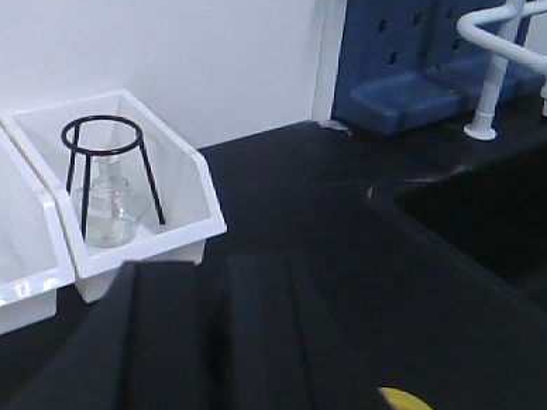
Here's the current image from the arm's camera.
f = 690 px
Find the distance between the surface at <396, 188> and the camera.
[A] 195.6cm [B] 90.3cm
B
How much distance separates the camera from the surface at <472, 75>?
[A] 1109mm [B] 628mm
A
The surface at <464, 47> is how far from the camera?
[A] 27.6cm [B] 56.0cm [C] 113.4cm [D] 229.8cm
C
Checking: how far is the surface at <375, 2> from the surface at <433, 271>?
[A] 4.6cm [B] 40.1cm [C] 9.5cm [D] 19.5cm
B
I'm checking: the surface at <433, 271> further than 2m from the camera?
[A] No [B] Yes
A
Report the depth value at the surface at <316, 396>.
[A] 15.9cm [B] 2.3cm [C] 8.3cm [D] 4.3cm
C
